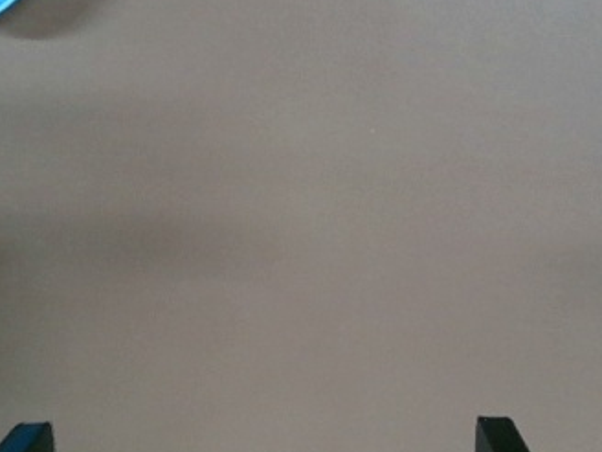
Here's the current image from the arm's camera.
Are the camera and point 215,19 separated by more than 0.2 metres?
yes
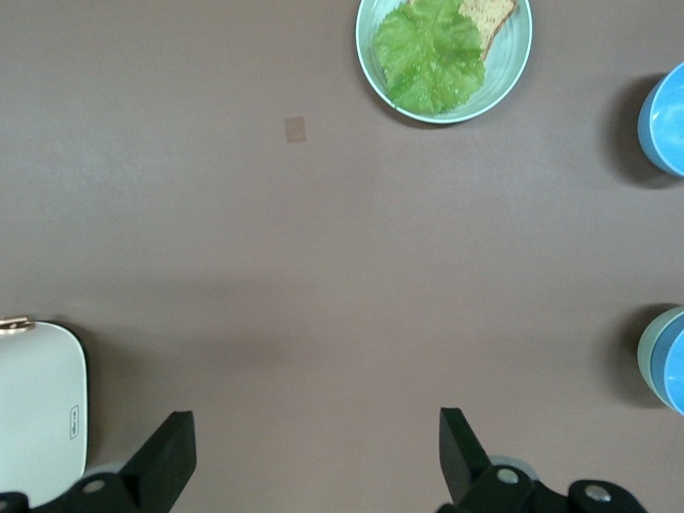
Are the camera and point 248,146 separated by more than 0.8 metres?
no
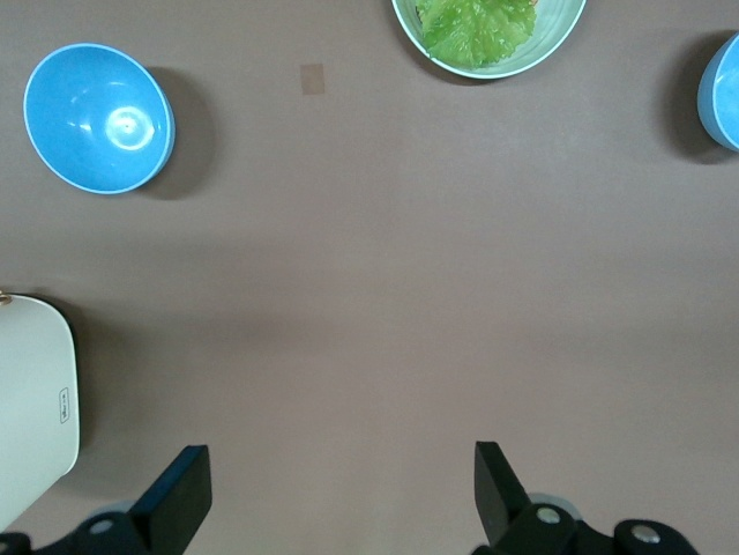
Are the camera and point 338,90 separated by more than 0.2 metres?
yes
